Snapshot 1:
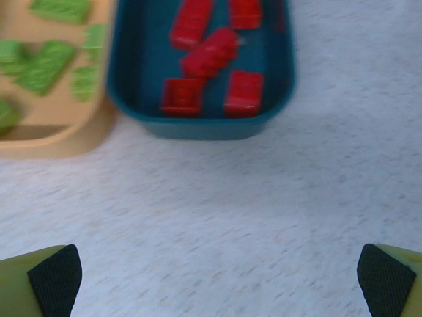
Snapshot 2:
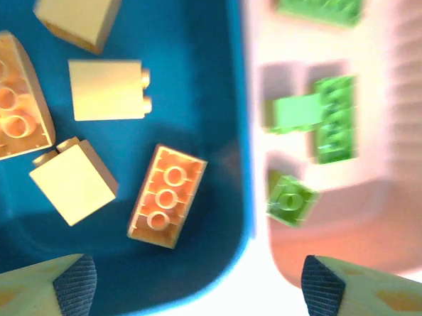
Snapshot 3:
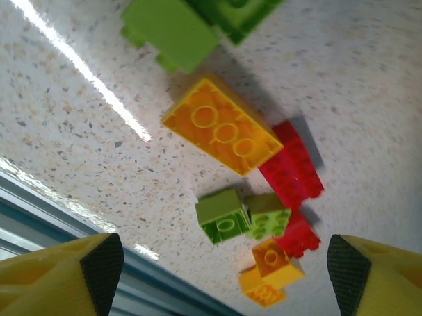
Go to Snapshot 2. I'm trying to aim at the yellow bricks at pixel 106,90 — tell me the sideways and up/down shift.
Left 5.2 centimetres and up 4.1 centimetres

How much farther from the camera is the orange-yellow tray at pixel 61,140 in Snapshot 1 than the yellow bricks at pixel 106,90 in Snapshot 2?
7.6 centimetres

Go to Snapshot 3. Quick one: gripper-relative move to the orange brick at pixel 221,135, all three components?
Left 0.2 centimetres, up 1.3 centimetres and forward 6.5 centimetres

